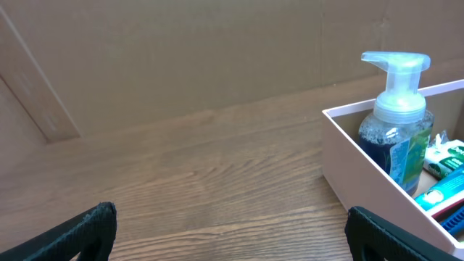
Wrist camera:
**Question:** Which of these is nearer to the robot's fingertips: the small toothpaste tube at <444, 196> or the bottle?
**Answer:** The bottle

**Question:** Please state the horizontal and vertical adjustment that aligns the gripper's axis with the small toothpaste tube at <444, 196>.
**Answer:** Right: 21.4 cm, then down: 9.1 cm

